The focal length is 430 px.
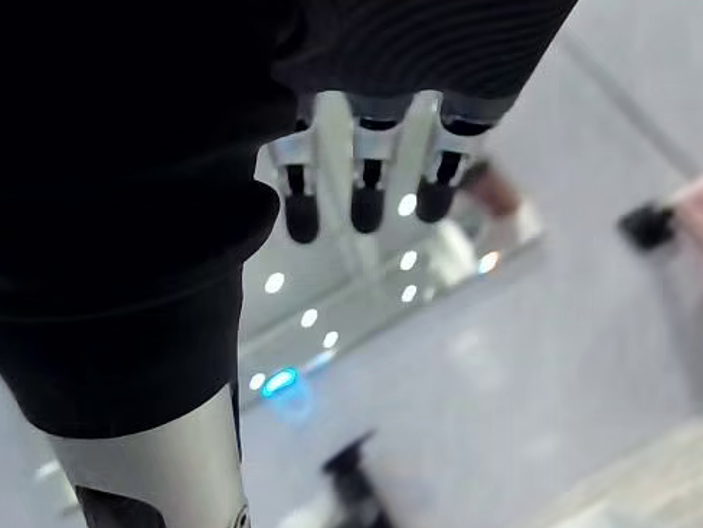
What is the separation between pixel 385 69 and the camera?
69mm

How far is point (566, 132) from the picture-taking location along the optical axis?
2.264 feet

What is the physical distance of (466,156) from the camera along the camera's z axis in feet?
0.486

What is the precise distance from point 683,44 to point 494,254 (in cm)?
47.4

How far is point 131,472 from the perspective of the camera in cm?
10.6

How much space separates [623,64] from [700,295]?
1.314ft

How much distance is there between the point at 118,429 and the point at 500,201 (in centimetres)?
65.1

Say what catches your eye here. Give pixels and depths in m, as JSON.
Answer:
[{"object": "dark ribbed cover", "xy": [430, 10], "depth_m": 0.056}]

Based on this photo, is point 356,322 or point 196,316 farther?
point 356,322

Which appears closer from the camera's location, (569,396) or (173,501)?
(173,501)

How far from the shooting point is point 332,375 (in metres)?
0.624

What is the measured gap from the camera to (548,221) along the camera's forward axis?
64.0 cm

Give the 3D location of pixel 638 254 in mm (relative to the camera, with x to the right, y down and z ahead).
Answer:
(401, -13, 588)

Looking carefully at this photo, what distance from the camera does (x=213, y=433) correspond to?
0.106m

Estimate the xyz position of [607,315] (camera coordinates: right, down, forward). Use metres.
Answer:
(0.347, 0.069, 0.568)

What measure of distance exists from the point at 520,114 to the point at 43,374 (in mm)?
763

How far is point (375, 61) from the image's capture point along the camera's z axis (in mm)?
66

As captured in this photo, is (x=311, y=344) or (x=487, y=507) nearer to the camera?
(x=487, y=507)
